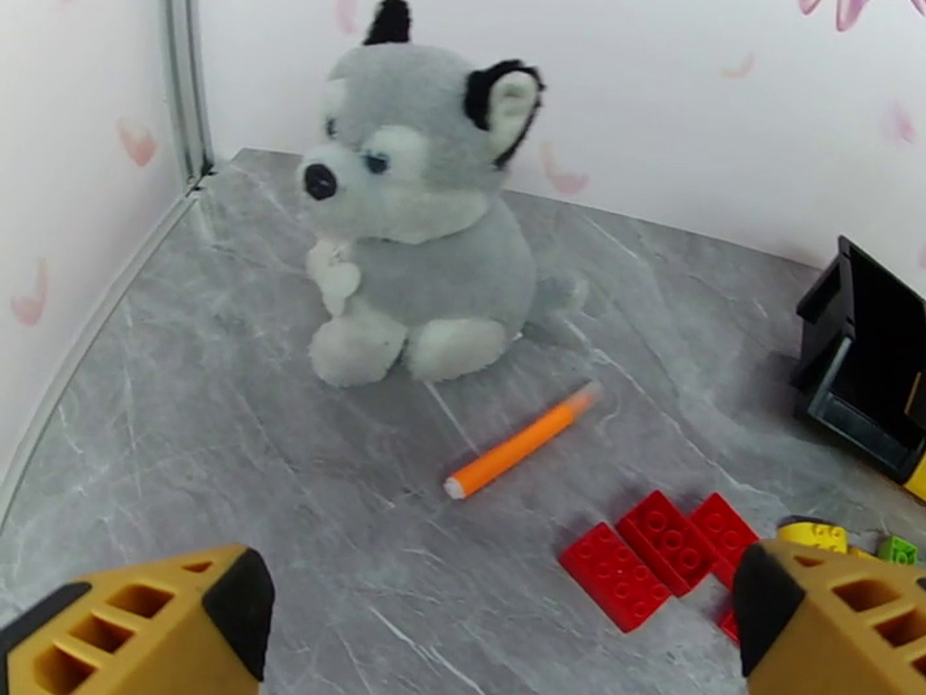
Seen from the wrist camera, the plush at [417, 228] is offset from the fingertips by 4.6 centimeters to the left.
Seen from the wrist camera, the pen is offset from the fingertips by 0.9 centimeters to the right.
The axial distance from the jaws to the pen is 20.5 centimeters.
